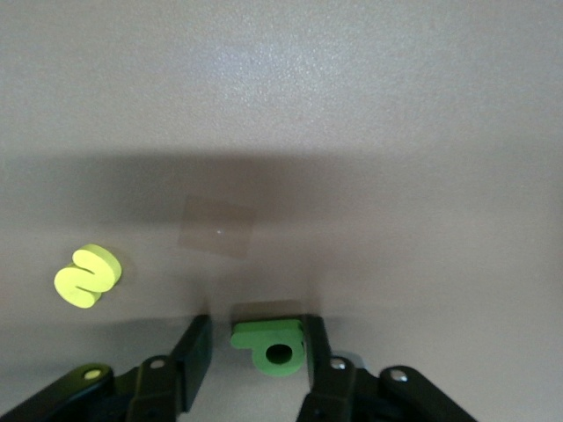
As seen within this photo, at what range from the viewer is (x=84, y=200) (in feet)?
0.456

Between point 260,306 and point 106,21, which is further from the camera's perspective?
point 260,306

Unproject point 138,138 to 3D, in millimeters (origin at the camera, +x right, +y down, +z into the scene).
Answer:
(-58, -29, 134)

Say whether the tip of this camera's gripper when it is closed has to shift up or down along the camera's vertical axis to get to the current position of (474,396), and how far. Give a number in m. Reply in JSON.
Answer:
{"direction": "down", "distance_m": 0.034}

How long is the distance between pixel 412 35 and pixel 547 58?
0.056m

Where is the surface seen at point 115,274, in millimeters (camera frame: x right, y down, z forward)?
(-70, 26, 141)

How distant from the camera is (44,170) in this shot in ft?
0.444

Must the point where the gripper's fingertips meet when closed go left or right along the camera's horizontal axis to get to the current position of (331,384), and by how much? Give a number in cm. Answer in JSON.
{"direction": "right", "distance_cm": 2.5}

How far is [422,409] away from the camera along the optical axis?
9.3cm

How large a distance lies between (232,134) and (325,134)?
3.7 centimetres

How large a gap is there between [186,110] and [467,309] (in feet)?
0.504

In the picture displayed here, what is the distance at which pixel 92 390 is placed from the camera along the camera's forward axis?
0.101 m

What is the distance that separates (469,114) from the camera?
0.139 metres

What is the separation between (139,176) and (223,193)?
3.5cm

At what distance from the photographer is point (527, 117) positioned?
14.0 cm

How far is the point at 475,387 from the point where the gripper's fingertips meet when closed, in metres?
0.111

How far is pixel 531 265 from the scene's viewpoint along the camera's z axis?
15.6 centimetres

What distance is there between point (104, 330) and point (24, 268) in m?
0.043

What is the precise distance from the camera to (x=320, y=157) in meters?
0.140

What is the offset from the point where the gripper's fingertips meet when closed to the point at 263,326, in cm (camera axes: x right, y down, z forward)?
(0.2, -0.9, -1.3)

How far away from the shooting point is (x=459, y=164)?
143mm

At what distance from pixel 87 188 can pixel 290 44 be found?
9.9cm

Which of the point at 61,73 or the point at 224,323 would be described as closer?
the point at 61,73

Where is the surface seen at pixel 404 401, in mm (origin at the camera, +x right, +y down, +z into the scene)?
(35, 54, 97)
